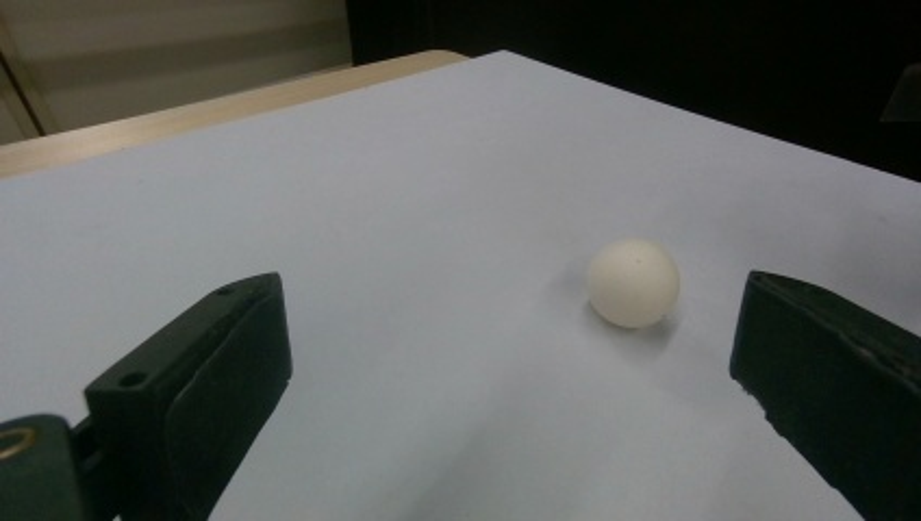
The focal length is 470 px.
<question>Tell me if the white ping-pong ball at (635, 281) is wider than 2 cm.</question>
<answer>yes</answer>
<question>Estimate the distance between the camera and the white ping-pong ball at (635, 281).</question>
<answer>20 cm or so.</answer>
